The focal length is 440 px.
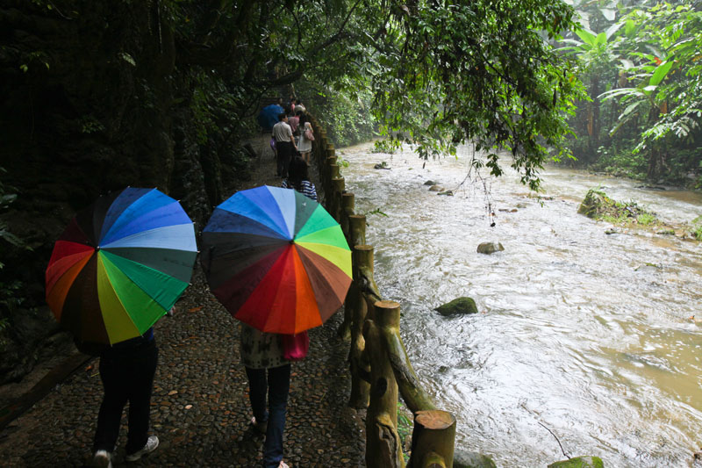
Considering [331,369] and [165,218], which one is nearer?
[165,218]

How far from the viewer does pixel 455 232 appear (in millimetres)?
11422

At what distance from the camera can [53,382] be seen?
335 cm

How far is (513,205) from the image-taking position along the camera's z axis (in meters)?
14.2

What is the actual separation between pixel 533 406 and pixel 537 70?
12.0 feet

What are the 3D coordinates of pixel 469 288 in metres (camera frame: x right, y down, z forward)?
(2.17, 1.00, 8.15)

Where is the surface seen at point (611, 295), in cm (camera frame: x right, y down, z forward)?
(477, 113, 813)

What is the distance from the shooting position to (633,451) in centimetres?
438

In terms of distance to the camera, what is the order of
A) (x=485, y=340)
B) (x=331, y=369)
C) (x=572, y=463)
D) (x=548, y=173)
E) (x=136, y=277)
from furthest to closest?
(x=548, y=173), (x=485, y=340), (x=331, y=369), (x=572, y=463), (x=136, y=277)

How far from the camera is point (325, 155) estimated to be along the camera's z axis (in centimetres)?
902

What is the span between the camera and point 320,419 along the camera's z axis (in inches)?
124

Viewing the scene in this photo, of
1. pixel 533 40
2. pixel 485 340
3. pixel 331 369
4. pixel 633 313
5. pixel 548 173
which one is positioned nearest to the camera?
pixel 331 369

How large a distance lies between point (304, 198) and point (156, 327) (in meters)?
3.06

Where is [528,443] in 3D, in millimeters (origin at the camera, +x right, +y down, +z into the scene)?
(1737, 2050, 4336)

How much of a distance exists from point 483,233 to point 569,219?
129 inches

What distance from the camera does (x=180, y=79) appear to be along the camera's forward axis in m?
5.74

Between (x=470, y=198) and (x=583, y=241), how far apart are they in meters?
4.57

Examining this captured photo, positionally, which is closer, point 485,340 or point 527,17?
point 527,17

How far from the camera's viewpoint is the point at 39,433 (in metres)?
2.86

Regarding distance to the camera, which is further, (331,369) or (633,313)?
(633,313)

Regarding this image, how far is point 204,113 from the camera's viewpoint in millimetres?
6855

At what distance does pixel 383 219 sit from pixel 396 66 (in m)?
7.10

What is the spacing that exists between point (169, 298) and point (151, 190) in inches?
25.7
